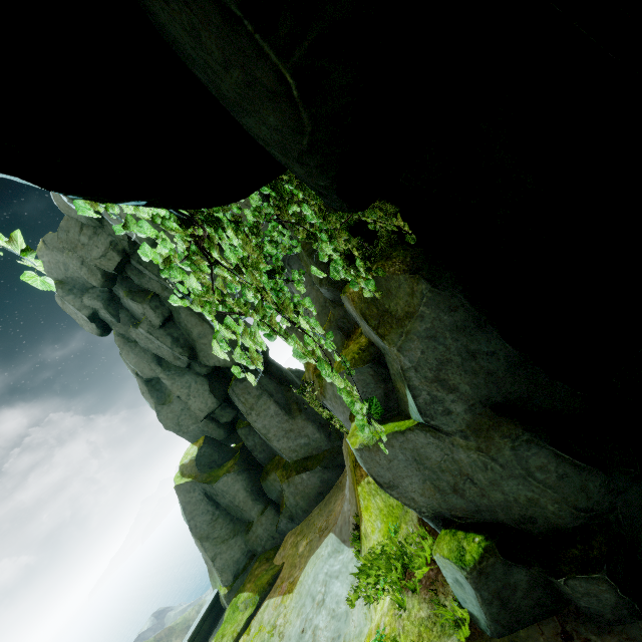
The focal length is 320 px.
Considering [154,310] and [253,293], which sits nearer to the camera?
[253,293]

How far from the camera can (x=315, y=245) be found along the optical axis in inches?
167

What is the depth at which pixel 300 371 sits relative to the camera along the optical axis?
20469 mm

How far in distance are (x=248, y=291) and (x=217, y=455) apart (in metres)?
17.0

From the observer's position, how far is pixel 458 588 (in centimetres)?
441

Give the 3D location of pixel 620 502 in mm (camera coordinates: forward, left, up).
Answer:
(3865, -3606, -2180)

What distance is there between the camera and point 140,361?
55.3 feet

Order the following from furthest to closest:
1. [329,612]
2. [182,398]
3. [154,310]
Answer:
[182,398] > [154,310] > [329,612]

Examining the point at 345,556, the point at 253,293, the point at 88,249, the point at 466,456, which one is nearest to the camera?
the point at 253,293

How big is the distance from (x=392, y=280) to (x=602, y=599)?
4439 mm

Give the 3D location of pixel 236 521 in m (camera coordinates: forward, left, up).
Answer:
(15.88, 4.19, -9.90)

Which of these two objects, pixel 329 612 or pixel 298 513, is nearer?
pixel 329 612

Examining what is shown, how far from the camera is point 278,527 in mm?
14805

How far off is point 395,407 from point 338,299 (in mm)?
2466

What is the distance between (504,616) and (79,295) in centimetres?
2020

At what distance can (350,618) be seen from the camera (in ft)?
25.4

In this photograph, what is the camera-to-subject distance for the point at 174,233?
269 centimetres

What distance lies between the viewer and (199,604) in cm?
4266

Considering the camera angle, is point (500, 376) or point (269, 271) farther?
point (500, 376)

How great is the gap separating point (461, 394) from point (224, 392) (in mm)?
14642

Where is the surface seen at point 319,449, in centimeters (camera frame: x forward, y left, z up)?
(1505, 7, -604)

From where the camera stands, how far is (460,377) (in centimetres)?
430

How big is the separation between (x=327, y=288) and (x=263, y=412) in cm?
1099
